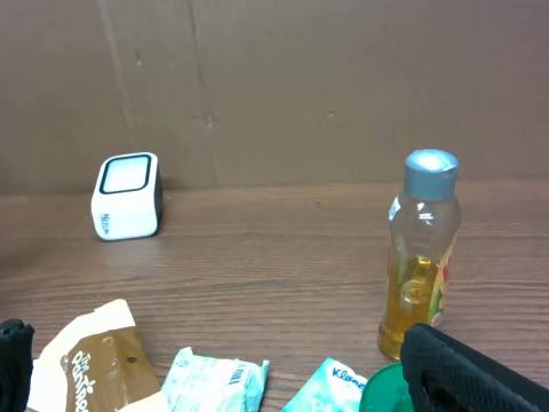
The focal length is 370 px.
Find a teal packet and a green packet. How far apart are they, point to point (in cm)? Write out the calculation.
Teal packet: pixel (332, 393), depth ≈ 24.6 cm
Green packet: pixel (209, 383), depth ≈ 27.1 cm
Difference across the image ≈ 8.3 cm
Depth difference = 27.1 - 24.6 = 2.5 cm
Straight-line distance = sqrt(difference across the image^2 + depth difference^2) = sqrt(8.3^2 + 2.5^2) = 8.7 cm
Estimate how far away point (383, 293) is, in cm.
36.4
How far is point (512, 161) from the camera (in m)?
0.537
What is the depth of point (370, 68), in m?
0.524
